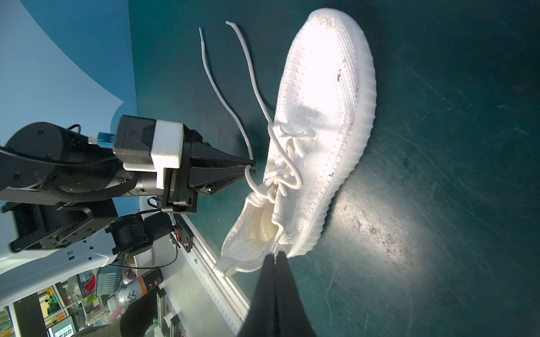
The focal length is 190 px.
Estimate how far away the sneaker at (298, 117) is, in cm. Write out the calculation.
Physical size ~ 21.4 cm
Edges: (291, 256), (303, 25)
Size in pixels = sqrt((303 - 291)**2 + (256 - 25)**2) = 231 px
Distance = focal length * physical size / size in pixels = 190 * 21.4 / 231 = 17.6 cm
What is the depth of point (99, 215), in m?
0.233
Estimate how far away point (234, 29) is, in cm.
24.8
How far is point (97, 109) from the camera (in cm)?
55.6
